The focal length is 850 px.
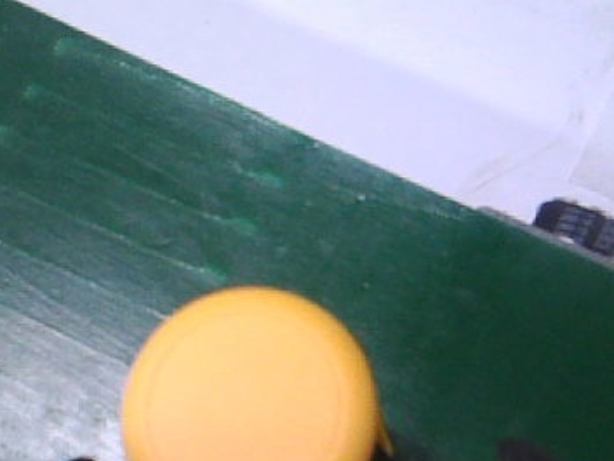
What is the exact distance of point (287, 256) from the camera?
209mm

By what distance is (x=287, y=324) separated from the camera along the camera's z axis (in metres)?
0.13

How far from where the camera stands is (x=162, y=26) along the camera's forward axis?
33.0 centimetres

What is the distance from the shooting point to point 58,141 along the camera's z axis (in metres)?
0.23

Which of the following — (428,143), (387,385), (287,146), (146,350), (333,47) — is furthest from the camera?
(333,47)

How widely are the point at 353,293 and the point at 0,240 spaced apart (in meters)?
0.09

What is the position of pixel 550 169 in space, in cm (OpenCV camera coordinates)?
(8.2, -2.0, 29.4)

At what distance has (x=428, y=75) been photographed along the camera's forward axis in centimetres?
31.4

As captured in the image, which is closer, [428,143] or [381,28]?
[428,143]

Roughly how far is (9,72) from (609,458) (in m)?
0.18

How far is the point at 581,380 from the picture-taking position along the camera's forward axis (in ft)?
0.63

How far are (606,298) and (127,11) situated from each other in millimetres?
217

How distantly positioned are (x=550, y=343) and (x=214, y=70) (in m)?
0.17

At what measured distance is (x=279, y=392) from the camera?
12.1 cm

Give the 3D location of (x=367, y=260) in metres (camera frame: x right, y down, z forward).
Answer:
(0.015, 0.007, 0.207)

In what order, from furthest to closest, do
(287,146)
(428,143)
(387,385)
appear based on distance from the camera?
(428,143), (287,146), (387,385)

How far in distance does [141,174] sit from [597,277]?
115 mm

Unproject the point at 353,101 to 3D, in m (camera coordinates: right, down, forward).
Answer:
(0.017, -0.046, 0.311)

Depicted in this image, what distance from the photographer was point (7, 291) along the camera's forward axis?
0.691 feet

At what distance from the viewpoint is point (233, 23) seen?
32.9 centimetres

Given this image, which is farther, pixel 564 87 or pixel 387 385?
pixel 564 87

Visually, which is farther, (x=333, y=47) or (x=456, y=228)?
(x=333, y=47)
